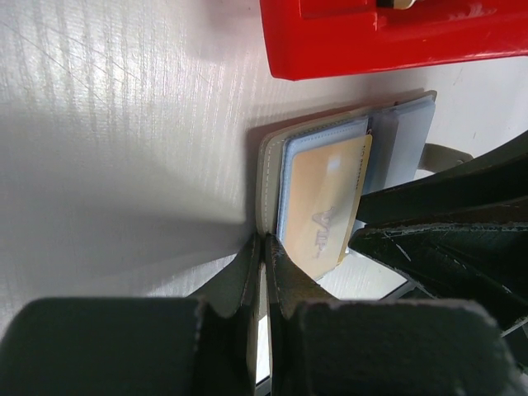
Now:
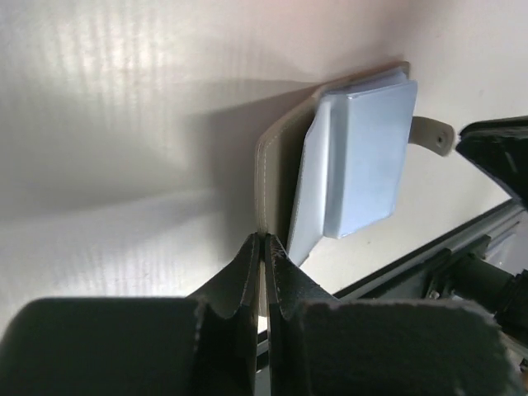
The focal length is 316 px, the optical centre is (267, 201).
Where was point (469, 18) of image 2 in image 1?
[475, 72]
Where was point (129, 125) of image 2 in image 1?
[219, 155]
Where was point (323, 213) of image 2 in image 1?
hidden
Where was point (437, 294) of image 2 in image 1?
hidden
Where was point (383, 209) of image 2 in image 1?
hidden
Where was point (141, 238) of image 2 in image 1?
[206, 269]
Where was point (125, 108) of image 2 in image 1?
[219, 138]
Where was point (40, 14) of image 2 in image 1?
[169, 41]
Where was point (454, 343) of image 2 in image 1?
on the gripper
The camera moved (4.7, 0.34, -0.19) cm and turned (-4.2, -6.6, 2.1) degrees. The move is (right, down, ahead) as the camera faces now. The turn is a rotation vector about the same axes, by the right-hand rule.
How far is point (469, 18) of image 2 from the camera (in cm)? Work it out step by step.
Same point in image 1: (475, 72)
Lens distortion: small
Corrected for the turn = (475, 72) rotated by (4.2, 6.6, -2.1) degrees = (535, 21)
Parallax in x = 535 − 469 = 66 px
Pixels from centre = 535 − 267 = 268 px
Depth = (focal length × move right − pixels from centre × move ahead) ÷ parallax = (316 × 4.7 − 268 × (-0.19)) ÷ 66 = (1485.2 − (-50.92)) ÷ 66 = 1536.12 ÷ 66 = 23.3 cm
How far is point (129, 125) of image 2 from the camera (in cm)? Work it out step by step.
Same point in image 1: (219, 155)
Lens distortion: small
Corrected for the turn = (219, 155) rotated by (4.2, 6.6, -2.1) degrees = (253, 133)
Parallax in x = 253 − 129 = 124 px
Pixels from centre = 253 − 267 = -14 px
Depth = (focal length × move right − pixels from centre × move ahead) ÷ parallax = (316 × 4.7 − (-14) × (-0.19)) ÷ 124 = (1485.2 − 2.66) ÷ 124 = 1482.54 ÷ 124 = 12.0 cm
